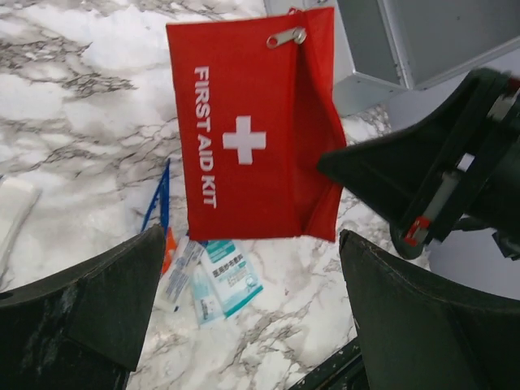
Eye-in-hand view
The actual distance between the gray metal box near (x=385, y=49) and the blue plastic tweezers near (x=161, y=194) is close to seventeen inches.
